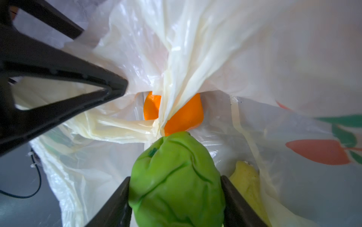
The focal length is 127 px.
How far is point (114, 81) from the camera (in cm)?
8.7
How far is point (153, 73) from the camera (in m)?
0.087
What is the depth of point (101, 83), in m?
0.083
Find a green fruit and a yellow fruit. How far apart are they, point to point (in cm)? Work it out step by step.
Green fruit: at (176, 196), depth ≈ 6.8 cm
Yellow fruit: at (246, 176), depth ≈ 14.1 cm
Gap across the image ≈ 8.2 cm
Depth gap = 14.1 − 6.8 = 7.3 cm
Straight-line distance = √(gap across the image² + depth gap²) = √(8.2² + 7.3²) = 11.0 cm
